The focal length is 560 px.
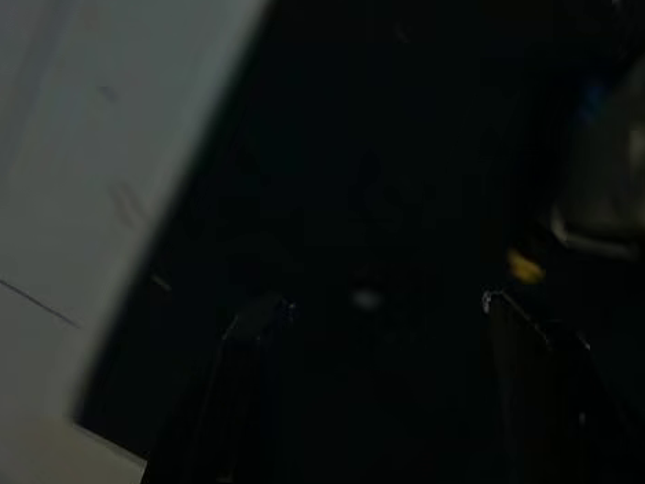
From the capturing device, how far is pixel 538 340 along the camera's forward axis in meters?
0.09

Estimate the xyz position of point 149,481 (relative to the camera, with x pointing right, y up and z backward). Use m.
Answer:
(-0.021, -0.029, -0.068)

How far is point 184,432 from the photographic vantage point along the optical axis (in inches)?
2.84

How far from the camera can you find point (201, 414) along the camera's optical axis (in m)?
0.07

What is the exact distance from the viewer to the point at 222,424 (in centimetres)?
7.3

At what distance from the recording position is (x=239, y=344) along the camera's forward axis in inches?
3.38

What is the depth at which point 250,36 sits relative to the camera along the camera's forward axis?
0.63m

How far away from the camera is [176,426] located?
7.3cm

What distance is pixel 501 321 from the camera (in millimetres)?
100

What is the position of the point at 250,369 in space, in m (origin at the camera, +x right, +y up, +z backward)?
(-0.010, -0.018, -0.081)

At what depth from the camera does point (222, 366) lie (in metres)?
0.08
